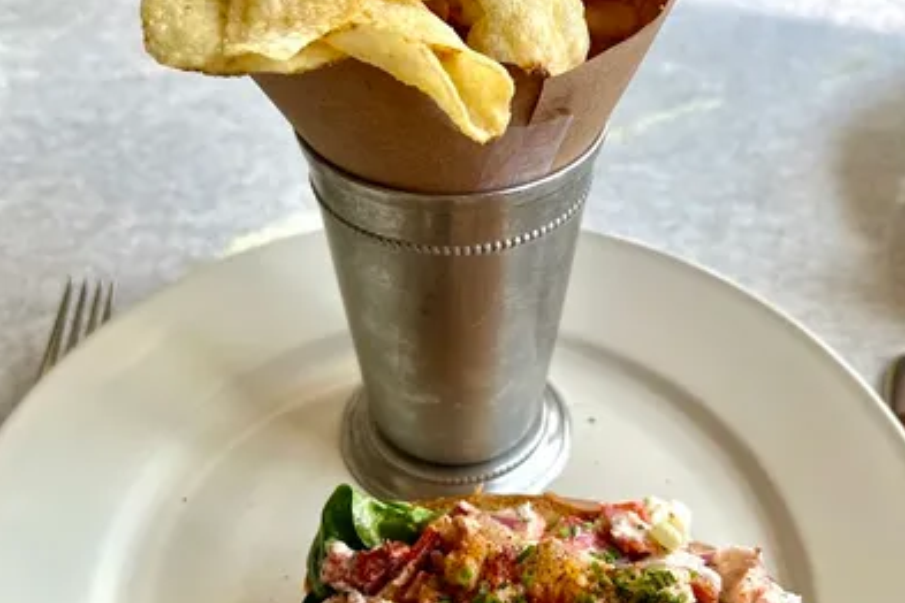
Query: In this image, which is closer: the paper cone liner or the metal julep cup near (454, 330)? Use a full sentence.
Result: Of the paper cone liner and the metal julep cup near (454, 330), the shallower in depth is the paper cone liner.
